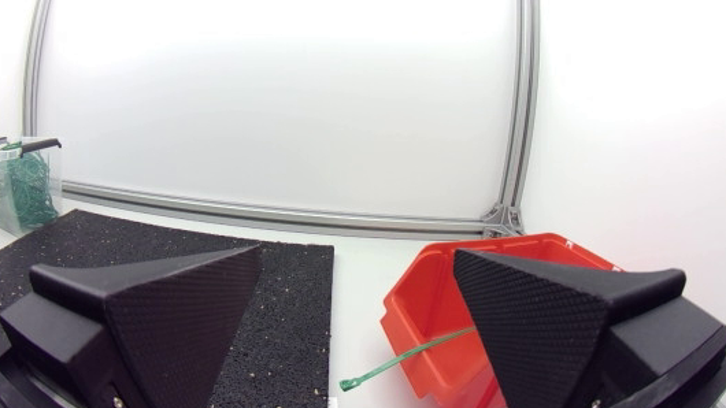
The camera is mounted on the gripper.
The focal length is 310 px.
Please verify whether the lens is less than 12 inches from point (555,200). nope
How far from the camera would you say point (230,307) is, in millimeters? 82 millimeters
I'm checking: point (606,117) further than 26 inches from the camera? nope
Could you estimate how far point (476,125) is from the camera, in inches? 24.0 inches
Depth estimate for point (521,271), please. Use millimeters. 64 millimeters
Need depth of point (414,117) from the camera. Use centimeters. 59.8 centimeters
